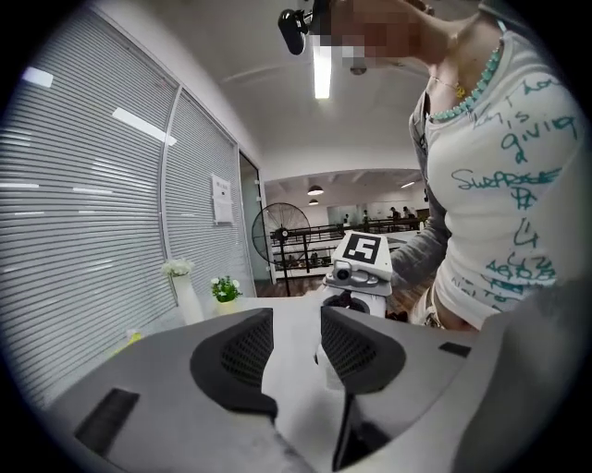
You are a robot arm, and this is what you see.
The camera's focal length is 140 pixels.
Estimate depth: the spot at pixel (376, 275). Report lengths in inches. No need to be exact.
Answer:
7 inches.
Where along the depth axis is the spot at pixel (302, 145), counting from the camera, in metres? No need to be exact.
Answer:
2.70 metres.
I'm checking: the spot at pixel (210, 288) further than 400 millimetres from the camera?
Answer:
Yes.
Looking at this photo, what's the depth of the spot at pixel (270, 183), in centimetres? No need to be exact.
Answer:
295 centimetres.
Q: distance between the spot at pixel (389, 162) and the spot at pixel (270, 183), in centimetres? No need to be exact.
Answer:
282 centimetres.
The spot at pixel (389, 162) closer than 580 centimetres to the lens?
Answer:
Yes.
